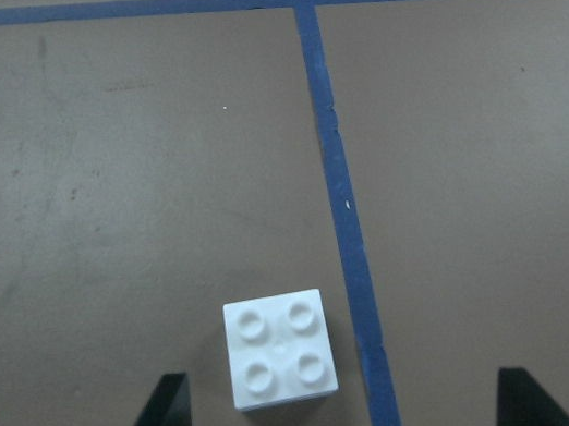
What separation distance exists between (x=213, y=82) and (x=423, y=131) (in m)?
0.094

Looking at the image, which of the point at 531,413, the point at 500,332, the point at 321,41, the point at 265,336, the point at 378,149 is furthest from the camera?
the point at 321,41

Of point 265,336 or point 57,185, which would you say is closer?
point 265,336

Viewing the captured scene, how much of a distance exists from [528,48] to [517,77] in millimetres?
20

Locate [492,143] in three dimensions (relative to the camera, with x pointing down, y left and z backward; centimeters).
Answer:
(-3.0, -8.9, -21.4)

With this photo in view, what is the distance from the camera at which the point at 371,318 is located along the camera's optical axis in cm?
18.3

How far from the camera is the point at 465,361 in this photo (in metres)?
0.178

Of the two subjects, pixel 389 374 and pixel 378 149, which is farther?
pixel 378 149

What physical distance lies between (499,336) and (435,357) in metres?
0.026

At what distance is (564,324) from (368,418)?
8.1 centimetres

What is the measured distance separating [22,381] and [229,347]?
7.3cm

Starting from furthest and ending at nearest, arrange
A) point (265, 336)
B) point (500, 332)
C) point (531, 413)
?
1. point (500, 332)
2. point (265, 336)
3. point (531, 413)

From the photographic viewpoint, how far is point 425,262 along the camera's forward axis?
0.631 feet

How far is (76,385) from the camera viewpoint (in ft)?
0.566

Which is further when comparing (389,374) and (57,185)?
(57,185)

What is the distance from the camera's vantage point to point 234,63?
0.227 metres

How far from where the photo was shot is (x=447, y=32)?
0.238 meters

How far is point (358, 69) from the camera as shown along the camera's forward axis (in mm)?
228

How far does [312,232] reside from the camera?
0.643ft

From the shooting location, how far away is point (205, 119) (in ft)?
0.705

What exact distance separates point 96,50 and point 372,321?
0.167 metres

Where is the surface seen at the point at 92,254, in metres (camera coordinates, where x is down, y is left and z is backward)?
(0.015, 0.071, -0.191)

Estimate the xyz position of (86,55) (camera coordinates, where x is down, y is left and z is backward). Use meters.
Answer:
(-0.070, 0.088, -0.226)
